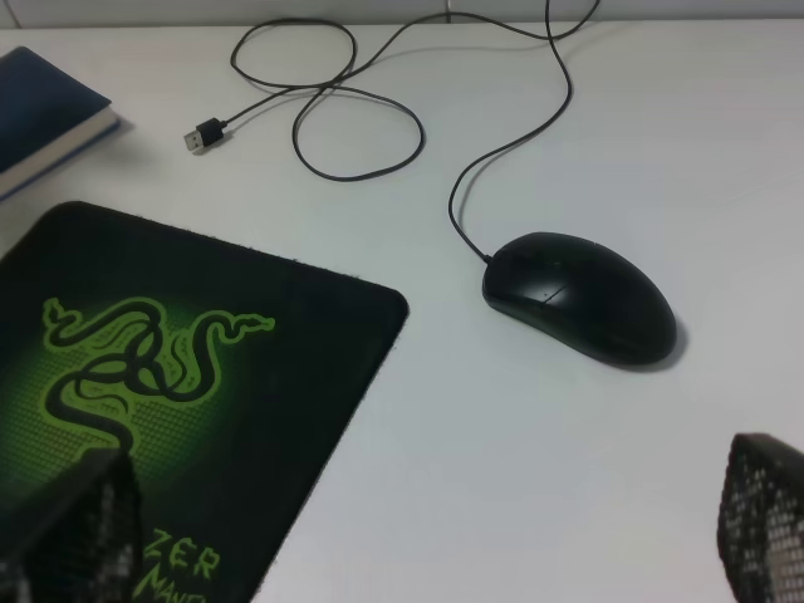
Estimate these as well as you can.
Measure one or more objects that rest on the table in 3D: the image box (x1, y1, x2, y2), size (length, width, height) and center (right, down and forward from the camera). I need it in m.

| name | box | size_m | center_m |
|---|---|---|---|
| black computer mouse | [482, 232, 677, 364] | [0.108, 0.054, 0.036] | [0.100, -0.001, 0.430] |

